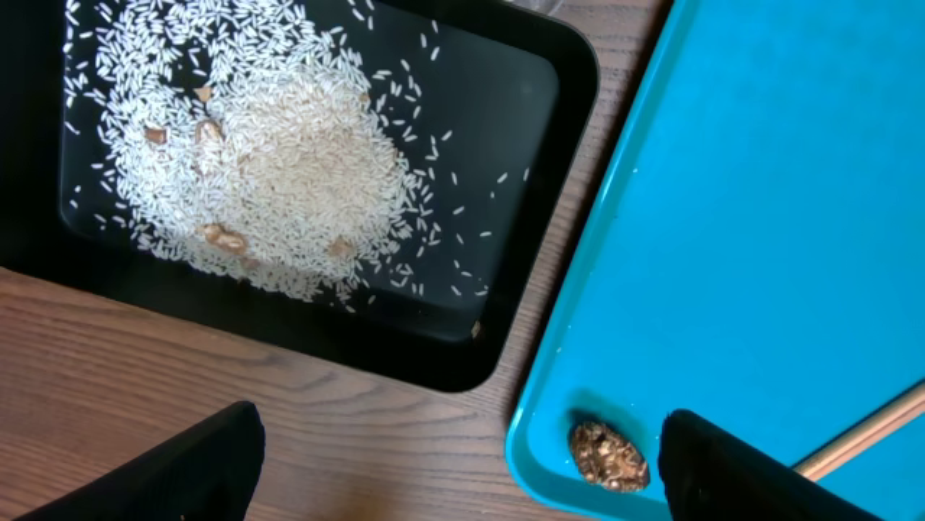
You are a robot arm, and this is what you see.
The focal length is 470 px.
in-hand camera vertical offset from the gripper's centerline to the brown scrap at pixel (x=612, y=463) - down by 158 millimetres
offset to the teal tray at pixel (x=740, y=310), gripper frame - right by 162 millimetres, down by 73 millimetres, forward by 162 millimetres
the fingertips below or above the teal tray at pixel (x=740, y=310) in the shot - below
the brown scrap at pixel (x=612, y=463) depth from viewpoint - 277 millimetres
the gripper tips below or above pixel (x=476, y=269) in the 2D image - below
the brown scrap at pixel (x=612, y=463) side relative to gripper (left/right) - right
